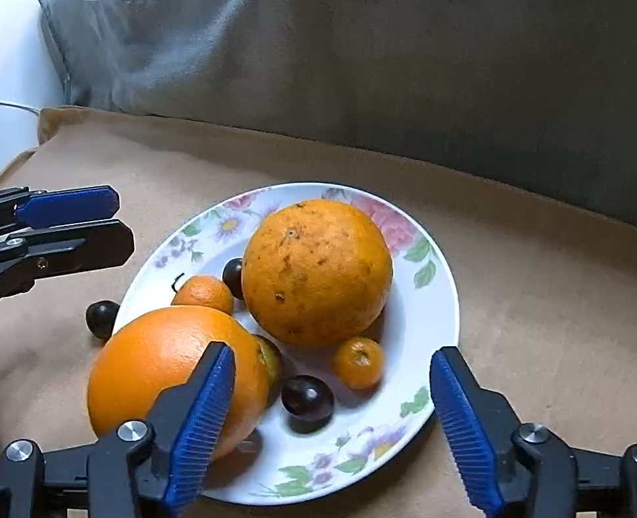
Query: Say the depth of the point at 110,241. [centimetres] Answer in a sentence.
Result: The distance from the camera to the point at 110,241 is 14.3 centimetres.
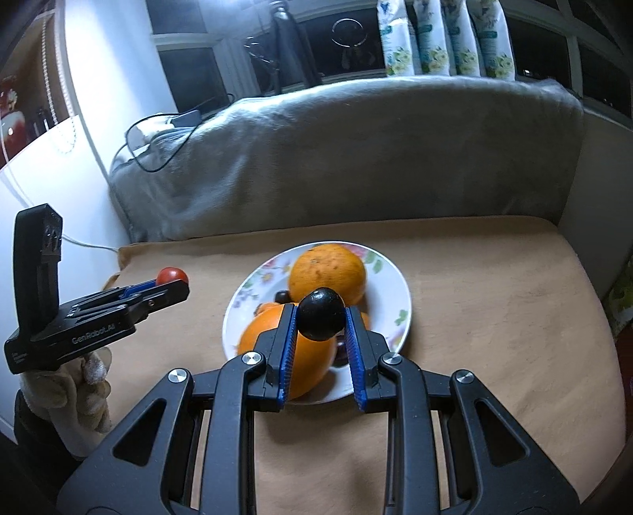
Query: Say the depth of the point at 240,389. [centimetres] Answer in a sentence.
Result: The distance from the camera to the point at 240,389 is 6.2 centimetres.
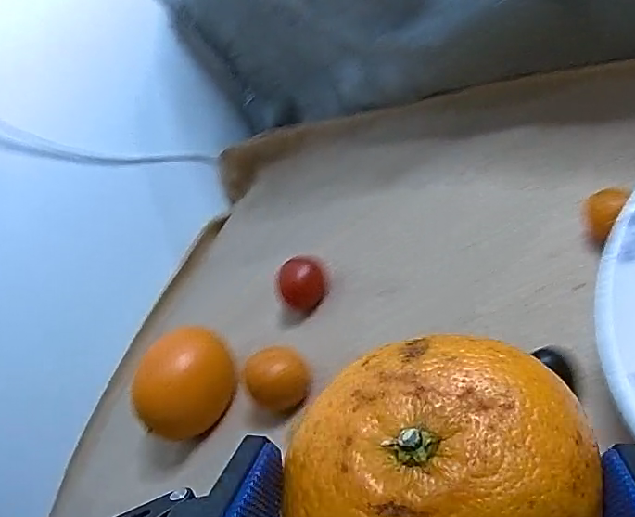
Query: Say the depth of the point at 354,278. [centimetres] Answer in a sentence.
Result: The distance from the camera to the point at 354,278 is 34.8 centimetres.
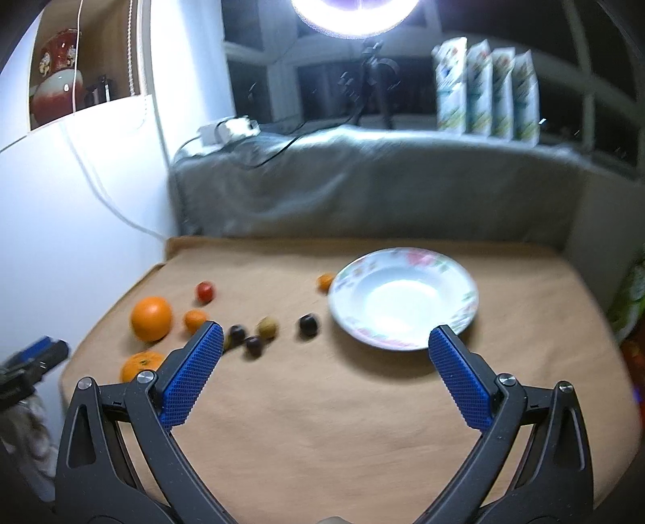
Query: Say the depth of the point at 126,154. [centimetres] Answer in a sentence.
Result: The distance from the camera to the point at 126,154 is 34.9 centimetres.
